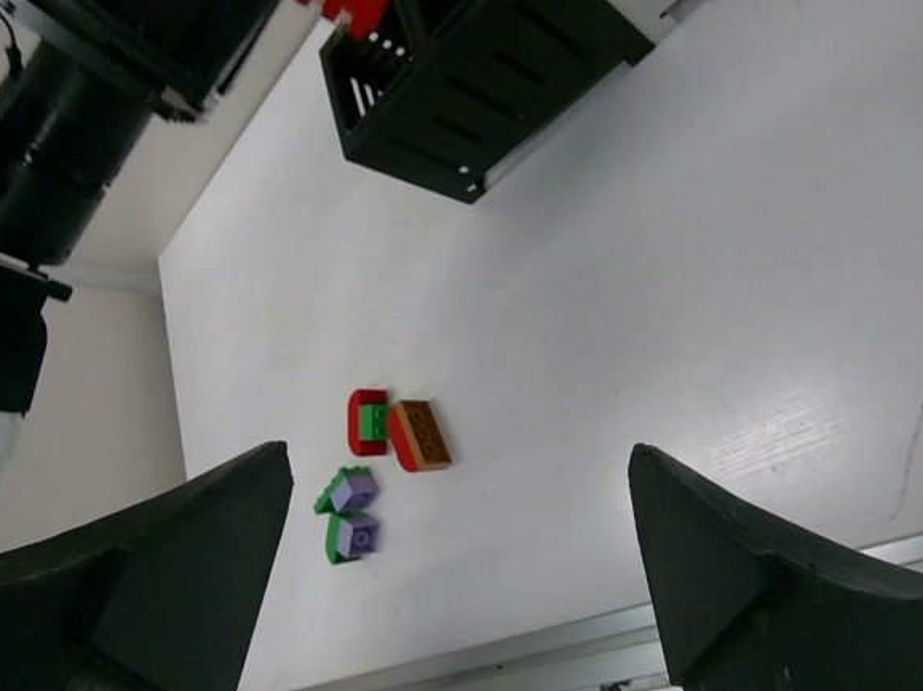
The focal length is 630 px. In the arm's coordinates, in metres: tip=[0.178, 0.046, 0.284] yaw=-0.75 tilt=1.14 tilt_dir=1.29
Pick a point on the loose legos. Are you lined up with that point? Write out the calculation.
Loose legos: pixel (396, 431)
Where the gripper would land if lowered vertically: (820, 440)
Error right in the image ≈ -0.324 m
Error up in the image ≈ 0.003 m
Image right, in the arm's axes = (cos(yaw), sin(yaw)) = (cos(-0.75), sin(-0.75)) = (0.732, -0.682)
Image up, in the arm's axes = (-sin(yaw), cos(yaw)) = (0.682, 0.732)
Move = error right · image right + error up · image up = -0.324 · (0.732, -0.682) + 0.003 · (0.682, 0.732) = (-0.235, 0.223) m
Target = tip + move = (0.178, 0.046) + (-0.235, 0.223) = (-0.057, 0.269) m
Length of the move = √((-0.235)² + 0.223²) = 0.324 m
Lined up (within 0.02 m)? 0.324 ≥ 0.02, so no
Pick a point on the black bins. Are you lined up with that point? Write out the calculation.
Black bins: pixel (468, 96)
Where the gripper would land if lowered vertically: (820, 440)
Error right in the image ≈ -0.179 m
Error up in the image ≈ 0.228 m
Image right, in the arm's axes = (cos(yaw), sin(yaw)) = (cos(-0.75), sin(-0.75)) = (0.732, -0.682)
Image up, in the arm's axes = (-sin(yaw), cos(yaw)) = (0.682, 0.732)
Move = error right · image right + error up · image up = -0.179 · (0.732, -0.682) + 0.228 · (0.682, 0.732) = (0.024, 0.289) m
Target = tip + move = (0.178, 0.046) + (0.024, 0.289) = (0.202, 0.335) m
Length of the move = √(0.024² + 0.289²) = 0.290 m
Lined up (within 0.02 m)? 0.290 ≥ 0.02, so no
